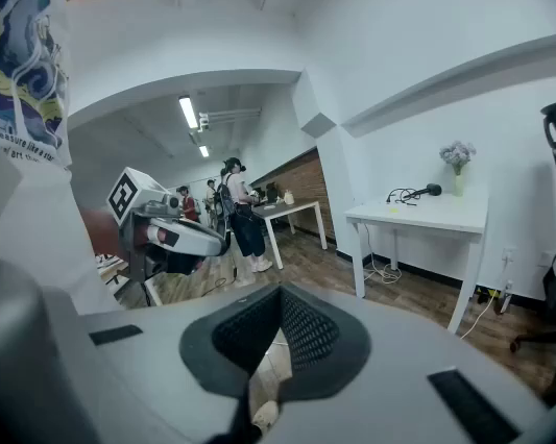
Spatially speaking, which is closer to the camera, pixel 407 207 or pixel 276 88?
pixel 407 207

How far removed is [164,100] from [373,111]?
153.45 inches

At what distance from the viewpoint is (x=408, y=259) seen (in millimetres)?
1245

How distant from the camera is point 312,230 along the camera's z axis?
9.866ft

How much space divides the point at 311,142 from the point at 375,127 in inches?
40.27

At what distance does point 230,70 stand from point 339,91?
1.096m

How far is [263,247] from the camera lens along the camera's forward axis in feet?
7.238

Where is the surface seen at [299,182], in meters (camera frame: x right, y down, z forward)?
(0.436, -0.778, 3.044)

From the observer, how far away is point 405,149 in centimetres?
97.3

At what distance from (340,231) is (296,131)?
170.7 cm

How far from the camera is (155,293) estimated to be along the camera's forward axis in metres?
1.732

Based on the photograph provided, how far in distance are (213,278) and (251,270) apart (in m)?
0.635

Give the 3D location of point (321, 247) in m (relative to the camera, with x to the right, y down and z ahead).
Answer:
(0.698, 0.417, 2.471)

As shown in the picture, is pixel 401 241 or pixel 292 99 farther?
pixel 292 99

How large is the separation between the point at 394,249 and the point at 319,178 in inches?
59.45

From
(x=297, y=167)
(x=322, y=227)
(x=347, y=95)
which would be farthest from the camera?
(x=297, y=167)

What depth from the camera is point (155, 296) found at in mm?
1670

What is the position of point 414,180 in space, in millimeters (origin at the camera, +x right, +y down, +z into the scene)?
(1106, -307, 993)

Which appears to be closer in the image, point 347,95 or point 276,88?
point 347,95

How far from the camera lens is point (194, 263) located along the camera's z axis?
0.240 m

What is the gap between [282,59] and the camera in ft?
3.829

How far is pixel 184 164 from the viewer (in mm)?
5298

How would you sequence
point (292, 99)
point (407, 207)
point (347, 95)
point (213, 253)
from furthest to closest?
point (292, 99), point (347, 95), point (407, 207), point (213, 253)
